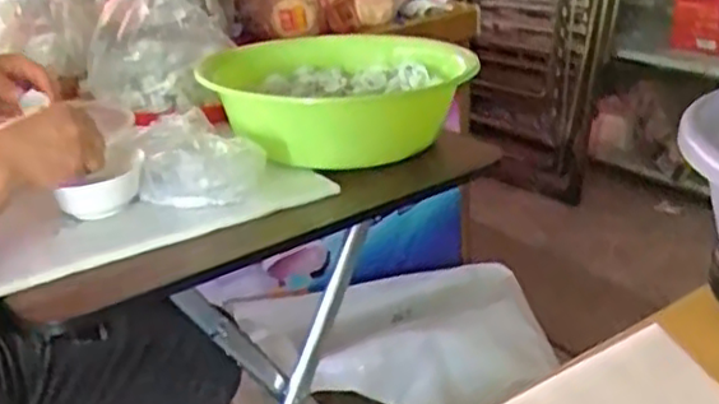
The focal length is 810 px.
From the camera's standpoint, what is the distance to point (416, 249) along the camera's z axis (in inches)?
66.33

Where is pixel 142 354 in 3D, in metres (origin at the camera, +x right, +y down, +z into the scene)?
(-0.240, 0.169, 0.891)

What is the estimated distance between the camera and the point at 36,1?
1.16 m

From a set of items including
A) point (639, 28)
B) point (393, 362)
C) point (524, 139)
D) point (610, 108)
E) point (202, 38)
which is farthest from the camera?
point (639, 28)

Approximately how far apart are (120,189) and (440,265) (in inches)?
40.19

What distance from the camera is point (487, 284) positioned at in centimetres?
177.0

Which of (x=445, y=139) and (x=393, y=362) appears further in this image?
(x=393, y=362)

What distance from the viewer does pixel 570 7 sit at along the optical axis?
2.17m

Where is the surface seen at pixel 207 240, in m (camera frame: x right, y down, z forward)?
(-0.157, 0.040, 0.833)

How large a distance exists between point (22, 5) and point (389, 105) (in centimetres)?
63.6

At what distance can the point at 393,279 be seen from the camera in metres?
1.71

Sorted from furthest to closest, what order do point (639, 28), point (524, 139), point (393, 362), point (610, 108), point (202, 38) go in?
point (639, 28)
point (610, 108)
point (524, 139)
point (393, 362)
point (202, 38)

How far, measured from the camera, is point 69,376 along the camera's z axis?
33.54 inches

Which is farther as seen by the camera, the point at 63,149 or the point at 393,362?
the point at 393,362

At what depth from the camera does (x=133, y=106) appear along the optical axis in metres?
1.15

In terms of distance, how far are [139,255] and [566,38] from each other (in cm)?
165.9

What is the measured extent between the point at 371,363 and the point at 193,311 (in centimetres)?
56.7

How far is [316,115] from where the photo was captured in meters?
0.89

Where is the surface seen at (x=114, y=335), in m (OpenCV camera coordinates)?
(-0.269, 0.147, 0.883)

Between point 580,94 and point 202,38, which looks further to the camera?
point 580,94

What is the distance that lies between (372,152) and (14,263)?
0.41 metres

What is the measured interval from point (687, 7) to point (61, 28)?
1.79 metres

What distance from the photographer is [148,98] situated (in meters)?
1.10
